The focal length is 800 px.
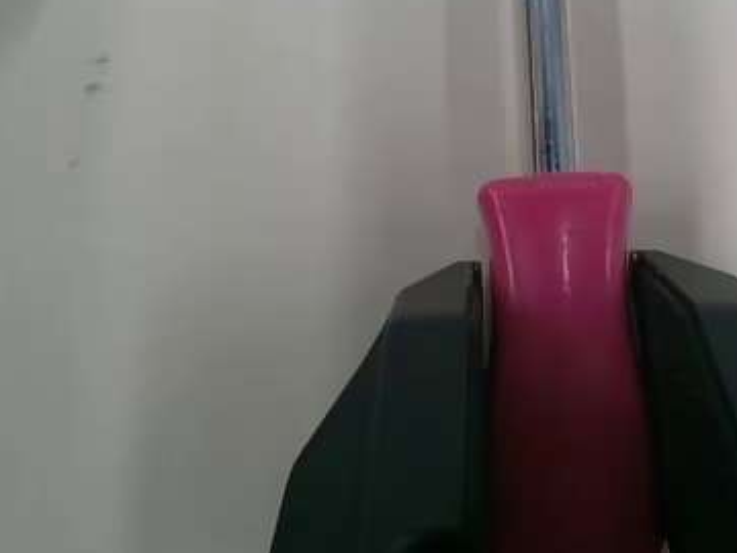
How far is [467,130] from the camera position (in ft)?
0.355

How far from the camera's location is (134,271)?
0.117 meters

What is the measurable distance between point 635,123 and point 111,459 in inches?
3.27

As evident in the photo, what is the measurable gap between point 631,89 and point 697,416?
0.053 m

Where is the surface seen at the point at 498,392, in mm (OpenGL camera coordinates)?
(14, -12, -85)

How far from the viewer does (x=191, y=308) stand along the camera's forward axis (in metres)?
0.114

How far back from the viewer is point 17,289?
0.396ft

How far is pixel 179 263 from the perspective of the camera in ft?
0.380

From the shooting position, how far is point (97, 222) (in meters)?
0.120

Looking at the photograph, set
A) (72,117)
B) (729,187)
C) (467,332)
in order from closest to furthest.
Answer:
(467,332), (729,187), (72,117)

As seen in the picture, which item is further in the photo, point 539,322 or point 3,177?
point 3,177

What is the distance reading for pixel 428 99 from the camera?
0.110 m

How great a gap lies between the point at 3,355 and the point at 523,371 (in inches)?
2.96

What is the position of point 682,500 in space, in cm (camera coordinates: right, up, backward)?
(2.9, -2.1, -7.2)

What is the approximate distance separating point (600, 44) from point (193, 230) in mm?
62

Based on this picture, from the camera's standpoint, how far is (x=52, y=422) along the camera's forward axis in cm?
11.7

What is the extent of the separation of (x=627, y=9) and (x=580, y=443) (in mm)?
61

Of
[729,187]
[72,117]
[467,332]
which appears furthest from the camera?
[72,117]

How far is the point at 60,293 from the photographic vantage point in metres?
0.119

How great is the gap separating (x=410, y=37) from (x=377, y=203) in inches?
0.96

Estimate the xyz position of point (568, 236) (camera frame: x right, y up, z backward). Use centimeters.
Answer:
(2.2, 0.4, -8.7)

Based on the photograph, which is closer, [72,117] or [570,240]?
[570,240]
